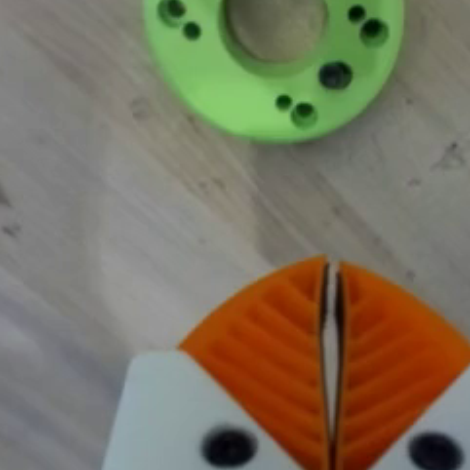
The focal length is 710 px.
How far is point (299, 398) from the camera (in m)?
0.16
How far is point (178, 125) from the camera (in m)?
0.28
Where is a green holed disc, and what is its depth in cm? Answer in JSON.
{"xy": [275, 102], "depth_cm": 25.9}
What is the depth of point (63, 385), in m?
0.35
